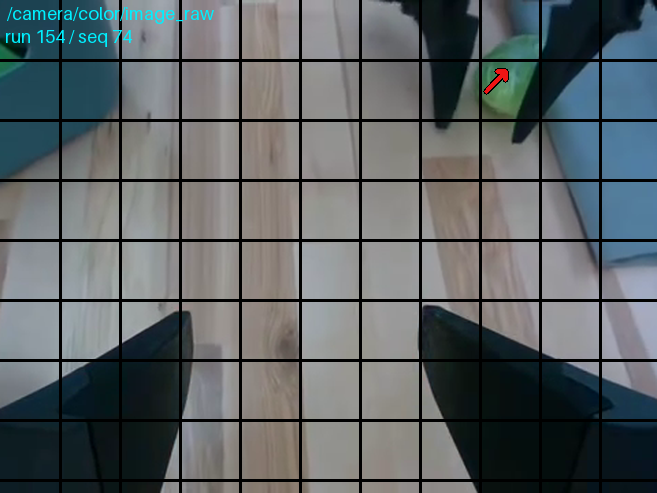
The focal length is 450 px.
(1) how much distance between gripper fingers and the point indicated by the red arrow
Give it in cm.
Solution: My estimate: 25.3 cm.
